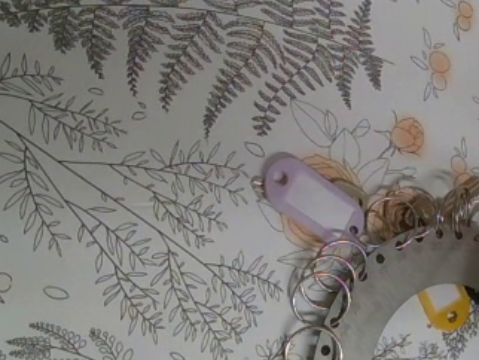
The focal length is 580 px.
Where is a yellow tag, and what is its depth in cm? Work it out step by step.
Pixel: (445, 302)
Edge pixels: (438, 286), (457, 327)
Span in pixels = sqrt((457 - 438)^2 + (327 - 286)^2) = 45 px
Real span: about 2.1 cm
Distance from the camera = focal length * real span / span in pixels = 580 * 2.1 / 45 = 27.1 cm
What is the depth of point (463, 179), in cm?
28.3
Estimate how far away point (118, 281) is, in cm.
20.2
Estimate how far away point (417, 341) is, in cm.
25.8
